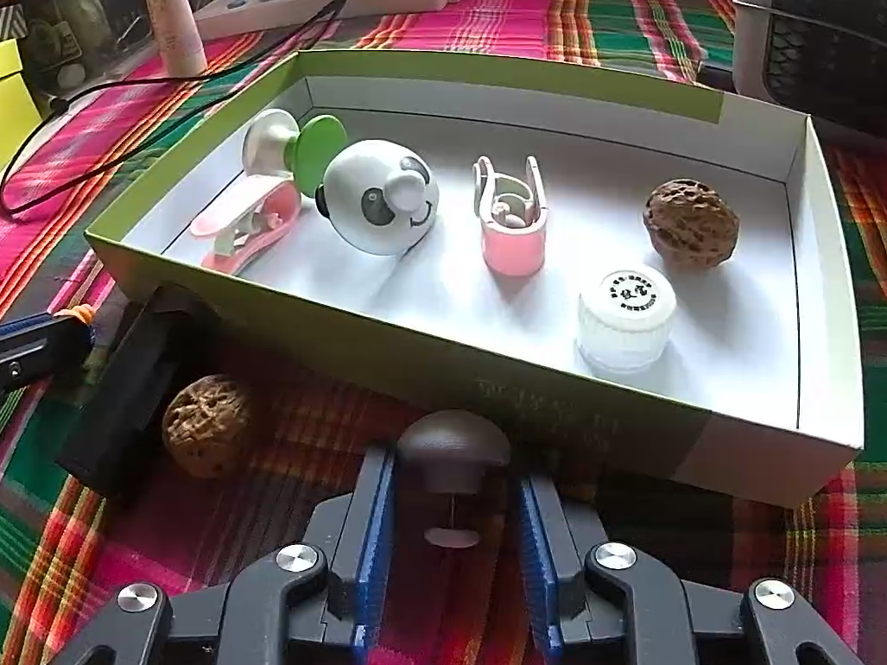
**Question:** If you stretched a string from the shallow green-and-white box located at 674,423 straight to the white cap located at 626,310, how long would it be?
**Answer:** approx 4.0 centimeters

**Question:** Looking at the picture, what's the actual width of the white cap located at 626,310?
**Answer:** That'd be about 2.5 centimeters.

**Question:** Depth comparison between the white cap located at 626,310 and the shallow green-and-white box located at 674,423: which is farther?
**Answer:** The white cap.

